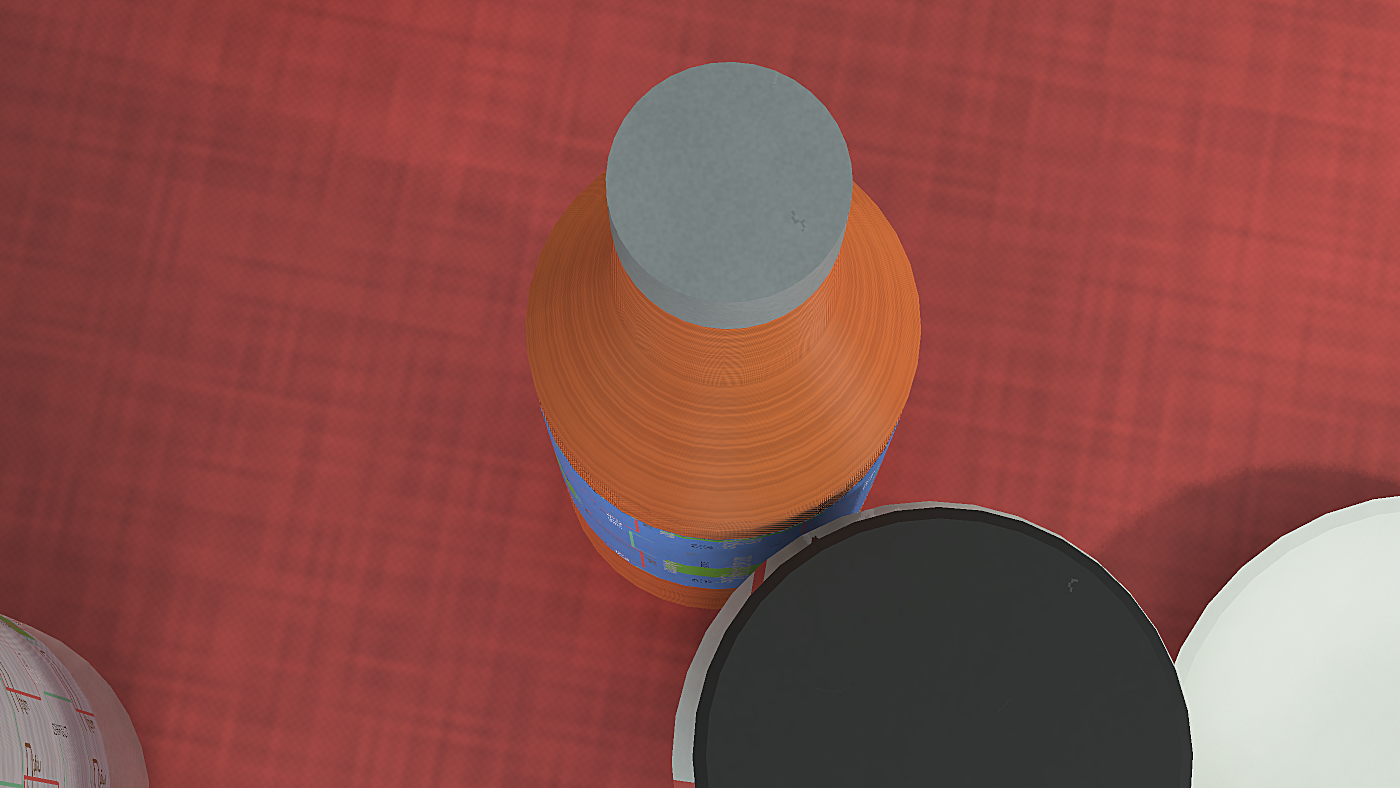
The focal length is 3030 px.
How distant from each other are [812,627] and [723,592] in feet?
0.34

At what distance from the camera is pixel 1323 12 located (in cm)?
61.1

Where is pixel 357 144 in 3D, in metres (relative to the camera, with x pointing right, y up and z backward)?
(-0.068, 0.050, -0.606)

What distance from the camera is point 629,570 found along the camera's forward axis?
56.9cm

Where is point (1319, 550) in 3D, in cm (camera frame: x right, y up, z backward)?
(11.7, -3.0, -57.3)

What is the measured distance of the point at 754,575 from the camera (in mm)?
476

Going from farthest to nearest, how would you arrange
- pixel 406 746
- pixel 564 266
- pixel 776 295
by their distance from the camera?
pixel 406 746 → pixel 564 266 → pixel 776 295

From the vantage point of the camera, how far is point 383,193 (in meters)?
0.60

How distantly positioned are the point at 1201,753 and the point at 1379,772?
0.120 ft

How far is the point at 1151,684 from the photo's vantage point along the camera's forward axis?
1.490 ft

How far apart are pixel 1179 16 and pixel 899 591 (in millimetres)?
198

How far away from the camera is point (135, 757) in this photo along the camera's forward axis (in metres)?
0.58

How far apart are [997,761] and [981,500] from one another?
0.481 feet

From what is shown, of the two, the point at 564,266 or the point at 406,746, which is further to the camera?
the point at 406,746

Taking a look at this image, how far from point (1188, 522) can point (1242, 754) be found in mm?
47

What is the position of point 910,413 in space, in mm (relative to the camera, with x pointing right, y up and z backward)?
(41, -4, -597)

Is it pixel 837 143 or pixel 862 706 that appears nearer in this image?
pixel 837 143

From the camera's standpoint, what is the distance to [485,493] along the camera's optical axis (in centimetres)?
59.5

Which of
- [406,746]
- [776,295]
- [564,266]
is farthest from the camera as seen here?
[406,746]

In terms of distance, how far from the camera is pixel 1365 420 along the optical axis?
59.7 centimetres

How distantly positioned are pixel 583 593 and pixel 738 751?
0.468 ft

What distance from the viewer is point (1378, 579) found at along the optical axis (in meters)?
0.58

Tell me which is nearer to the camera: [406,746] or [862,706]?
[862,706]
